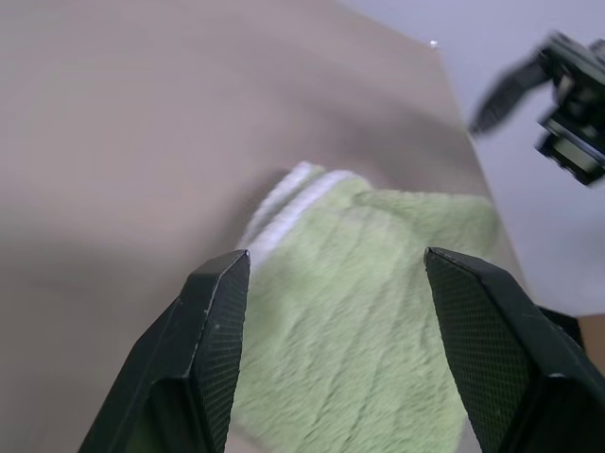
[request] Looking at this photo, is the surface at (242,255) farther from the camera than the surface at (209,305)?
[reply] Yes
[request] For this image, determine the depth of the surface at (211,272). Give it in centimetres.
[reply] 7.9
[request] Work out how far the surface at (389,365) is from the camera's viewpoint. Give it in centimetres.
[reply] 19.9
